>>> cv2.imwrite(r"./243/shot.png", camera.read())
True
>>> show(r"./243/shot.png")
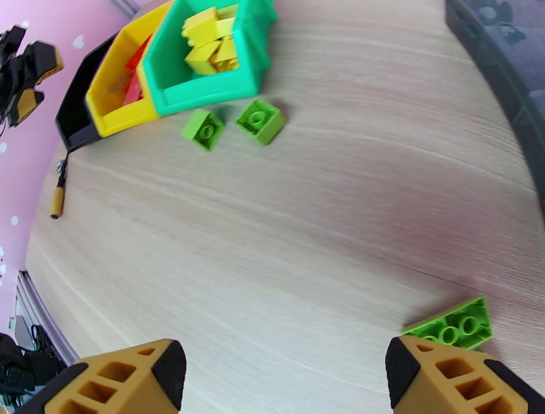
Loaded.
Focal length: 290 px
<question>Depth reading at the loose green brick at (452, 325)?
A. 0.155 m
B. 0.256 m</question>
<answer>A. 0.155 m</answer>
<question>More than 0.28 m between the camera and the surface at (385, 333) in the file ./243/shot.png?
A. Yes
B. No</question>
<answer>B. No</answer>
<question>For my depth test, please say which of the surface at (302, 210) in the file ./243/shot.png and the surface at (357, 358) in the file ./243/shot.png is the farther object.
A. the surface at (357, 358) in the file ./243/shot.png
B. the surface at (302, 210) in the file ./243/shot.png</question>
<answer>B. the surface at (302, 210) in the file ./243/shot.png</answer>
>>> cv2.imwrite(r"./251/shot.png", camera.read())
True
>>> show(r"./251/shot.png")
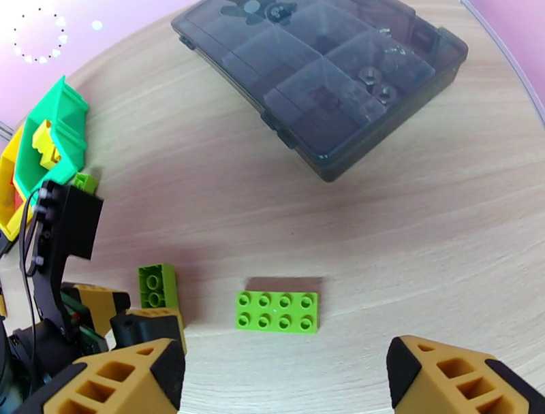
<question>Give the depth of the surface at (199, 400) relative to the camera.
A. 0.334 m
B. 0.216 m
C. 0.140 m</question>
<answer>B. 0.216 m</answer>
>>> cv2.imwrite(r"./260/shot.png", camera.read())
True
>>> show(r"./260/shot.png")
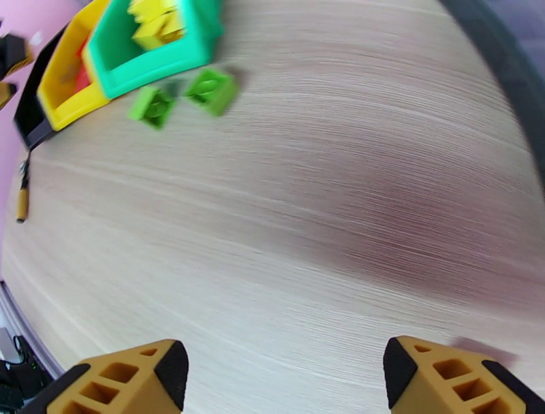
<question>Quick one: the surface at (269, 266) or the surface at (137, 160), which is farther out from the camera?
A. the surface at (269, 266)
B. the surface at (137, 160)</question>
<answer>B. the surface at (137, 160)</answer>
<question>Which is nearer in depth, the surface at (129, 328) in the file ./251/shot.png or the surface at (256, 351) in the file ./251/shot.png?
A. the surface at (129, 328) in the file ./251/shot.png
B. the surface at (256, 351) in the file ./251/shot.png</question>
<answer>A. the surface at (129, 328) in the file ./251/shot.png</answer>
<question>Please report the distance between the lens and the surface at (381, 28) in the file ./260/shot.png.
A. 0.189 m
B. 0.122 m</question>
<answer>A. 0.189 m</answer>
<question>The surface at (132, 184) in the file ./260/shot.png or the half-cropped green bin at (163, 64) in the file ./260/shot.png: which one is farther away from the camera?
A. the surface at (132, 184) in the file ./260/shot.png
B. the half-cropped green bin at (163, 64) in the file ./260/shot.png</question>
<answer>A. the surface at (132, 184) in the file ./260/shot.png</answer>
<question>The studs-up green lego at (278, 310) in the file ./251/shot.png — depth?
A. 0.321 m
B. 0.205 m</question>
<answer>B. 0.205 m</answer>
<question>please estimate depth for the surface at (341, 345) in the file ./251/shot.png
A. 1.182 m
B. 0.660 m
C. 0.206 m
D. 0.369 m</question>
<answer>C. 0.206 m</answer>
